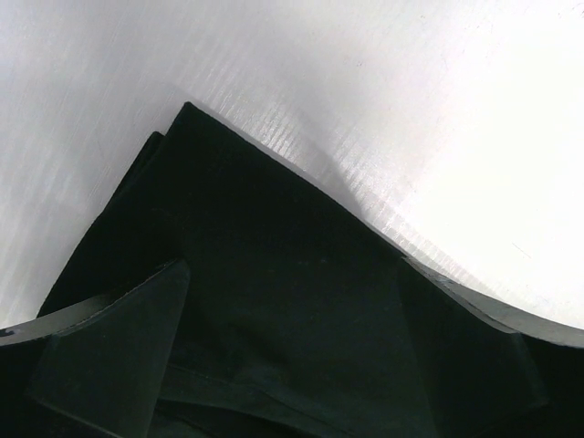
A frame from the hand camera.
Prompt: Does the camera see the spot at pixel 286,223 from a shorter distance than the spot at pixel 302,387?
Response: Yes

Prompt: What's the depth of the spot at pixel 344,192 in this frame in centimeters?
Response: It's roughly 16.0 cm from the lens.

Prompt: Work out how far the spot at pixel 60,391 is from the camera's viewpoint. [centimeters]
Response: 7.1 cm.

Prompt: For the spot at pixel 88,401 and the spot at pixel 169,93, which is farther from the camera?
Response: I'd go with the spot at pixel 169,93.

Prompt: The spot at pixel 34,333 — depth in centimeters?
Response: 7.4 cm from the camera.

Prompt: Estimate the true distance between the spot at pixel 34,333 and the spot at pixel 88,401. [centimeters]
Response: Just about 2.0 cm.

